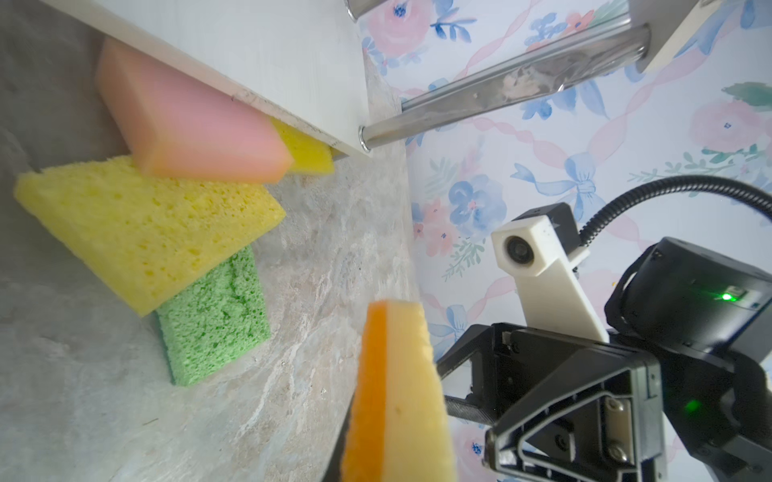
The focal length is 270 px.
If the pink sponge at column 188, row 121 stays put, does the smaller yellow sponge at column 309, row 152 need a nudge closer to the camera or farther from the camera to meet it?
closer
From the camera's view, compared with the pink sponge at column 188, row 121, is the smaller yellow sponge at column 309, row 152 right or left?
right
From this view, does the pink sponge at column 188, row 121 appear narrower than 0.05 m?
no
